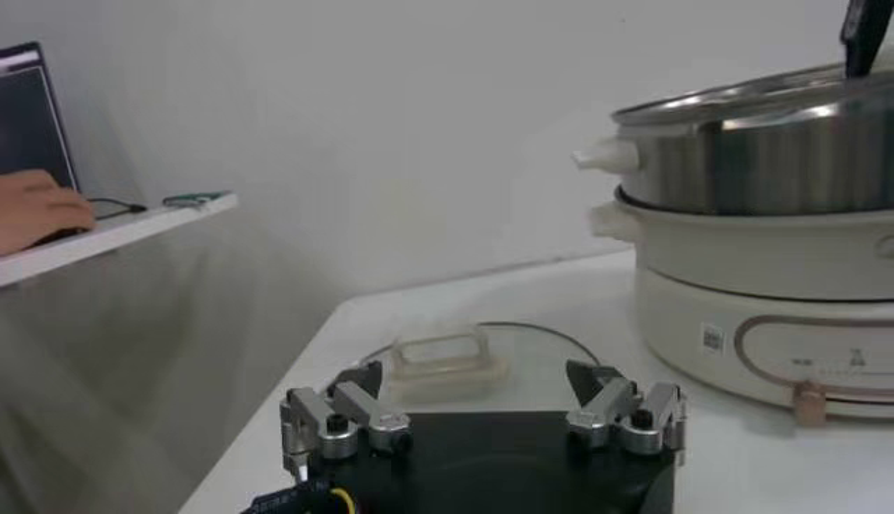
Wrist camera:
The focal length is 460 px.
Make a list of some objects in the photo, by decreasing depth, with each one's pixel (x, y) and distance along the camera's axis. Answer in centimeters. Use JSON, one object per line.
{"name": "laptop", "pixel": [32, 136], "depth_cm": 63.8}
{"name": "white shelf", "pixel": [116, 232], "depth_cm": 43.9}
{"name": "white electric cooker", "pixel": [757, 215], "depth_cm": 28.4}
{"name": "stainless steel steamer pot", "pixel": [819, 140], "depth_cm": 25.3}

